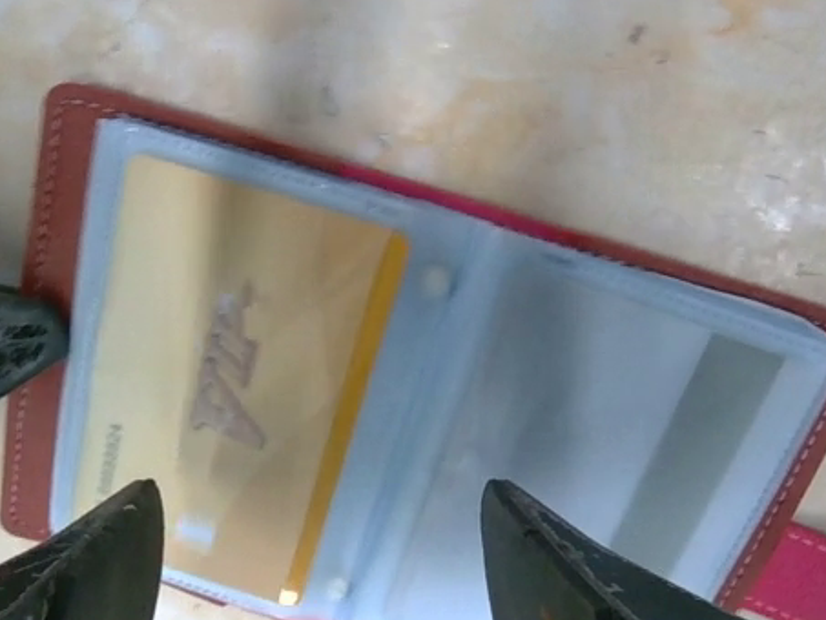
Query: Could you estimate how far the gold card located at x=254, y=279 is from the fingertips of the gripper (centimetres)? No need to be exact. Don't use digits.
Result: Four centimetres.
